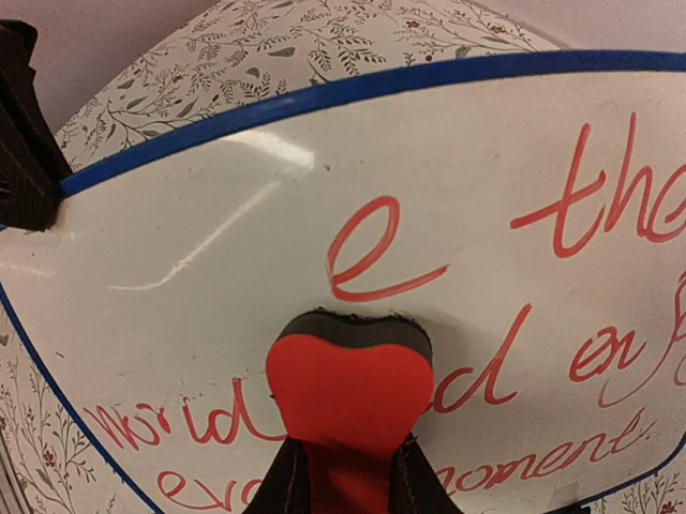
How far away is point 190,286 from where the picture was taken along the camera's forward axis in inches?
3.63

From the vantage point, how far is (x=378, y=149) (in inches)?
3.04

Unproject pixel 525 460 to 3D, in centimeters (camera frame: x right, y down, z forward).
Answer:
(7.2, 8.1, 11.7)

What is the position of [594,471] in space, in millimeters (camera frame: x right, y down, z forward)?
(117, 102, 123)

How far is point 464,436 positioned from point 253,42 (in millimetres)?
426

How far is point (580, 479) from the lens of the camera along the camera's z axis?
0.125 metres

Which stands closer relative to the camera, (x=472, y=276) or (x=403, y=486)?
(x=403, y=486)

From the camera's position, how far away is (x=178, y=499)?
140 mm

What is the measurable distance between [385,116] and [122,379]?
11.9 centimetres

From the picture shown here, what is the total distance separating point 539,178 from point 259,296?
76mm

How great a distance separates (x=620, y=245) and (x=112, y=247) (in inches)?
5.61

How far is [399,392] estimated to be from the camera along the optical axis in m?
0.075

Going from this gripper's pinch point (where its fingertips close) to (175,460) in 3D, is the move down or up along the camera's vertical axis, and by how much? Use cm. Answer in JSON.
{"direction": "down", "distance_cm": 3.4}

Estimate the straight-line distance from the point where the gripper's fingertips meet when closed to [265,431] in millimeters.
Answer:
35

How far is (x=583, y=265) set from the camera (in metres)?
0.085

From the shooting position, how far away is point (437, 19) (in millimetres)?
336

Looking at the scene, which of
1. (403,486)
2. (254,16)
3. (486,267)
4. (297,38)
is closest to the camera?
(403,486)

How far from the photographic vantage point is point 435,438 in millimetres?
111

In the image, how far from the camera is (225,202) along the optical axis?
0.272 feet

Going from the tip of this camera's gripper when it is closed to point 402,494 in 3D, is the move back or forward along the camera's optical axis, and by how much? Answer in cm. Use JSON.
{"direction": "back", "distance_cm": 2.8}

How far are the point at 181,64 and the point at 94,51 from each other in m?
0.171

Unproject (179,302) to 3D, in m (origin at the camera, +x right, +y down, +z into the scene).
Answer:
(-0.046, 0.013, 0.094)

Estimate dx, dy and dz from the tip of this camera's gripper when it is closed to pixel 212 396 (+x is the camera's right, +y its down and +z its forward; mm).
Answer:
(-44, -6, 14)

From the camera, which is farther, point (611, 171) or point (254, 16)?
point (254, 16)

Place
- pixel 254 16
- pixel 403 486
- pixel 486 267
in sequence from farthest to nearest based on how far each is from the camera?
pixel 254 16 → pixel 486 267 → pixel 403 486

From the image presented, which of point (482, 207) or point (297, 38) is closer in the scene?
point (482, 207)

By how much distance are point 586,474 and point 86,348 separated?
0.217m
